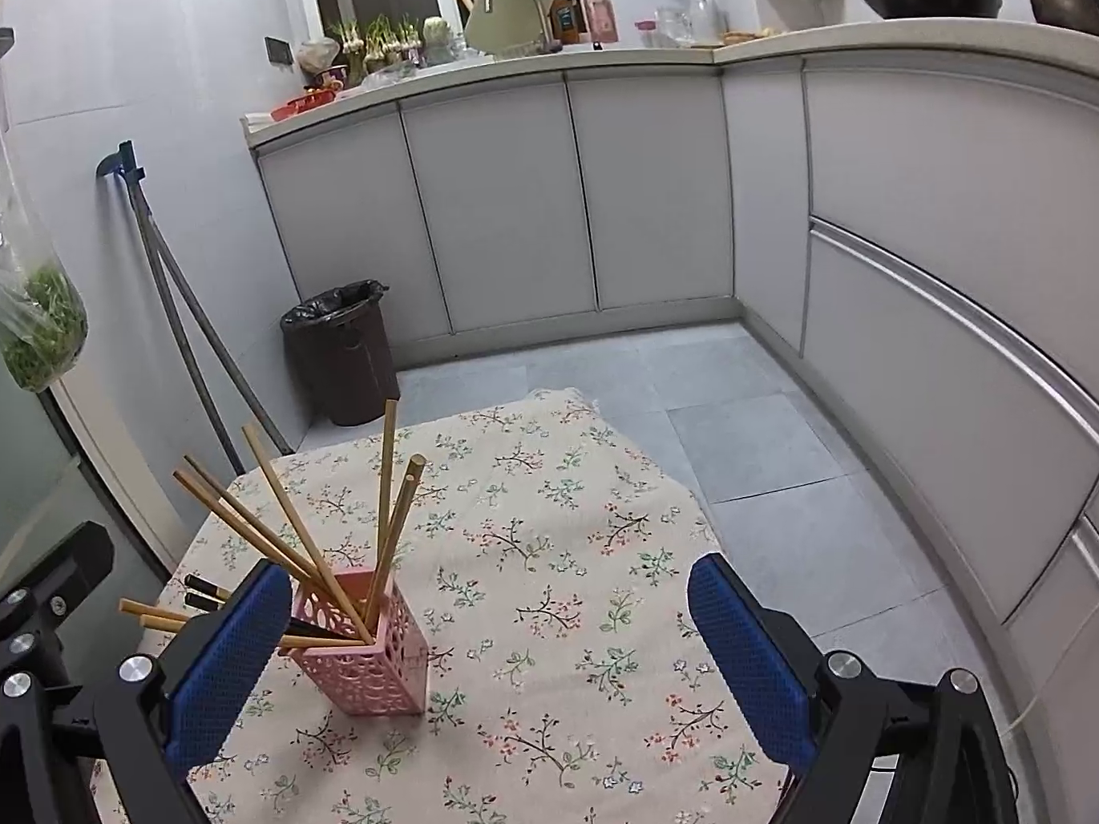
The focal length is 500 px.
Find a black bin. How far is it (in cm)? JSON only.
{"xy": [337, 339], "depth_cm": 108.3}
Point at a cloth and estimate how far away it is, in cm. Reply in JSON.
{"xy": [581, 781], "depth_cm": 26.7}
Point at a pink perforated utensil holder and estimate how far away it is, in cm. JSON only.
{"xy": [385, 676], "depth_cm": 30.1}
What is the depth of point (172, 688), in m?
0.06
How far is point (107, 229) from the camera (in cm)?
57.0
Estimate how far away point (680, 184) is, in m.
1.08
